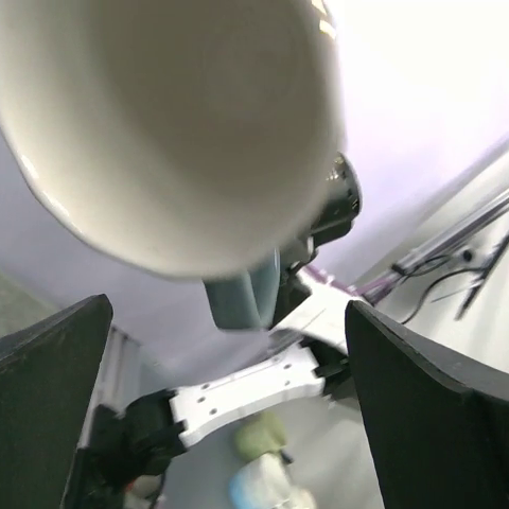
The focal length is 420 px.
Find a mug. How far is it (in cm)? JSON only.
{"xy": [171, 126], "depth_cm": 11.1}
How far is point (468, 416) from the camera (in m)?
0.066
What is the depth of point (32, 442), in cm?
9.6
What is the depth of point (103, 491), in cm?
53.8
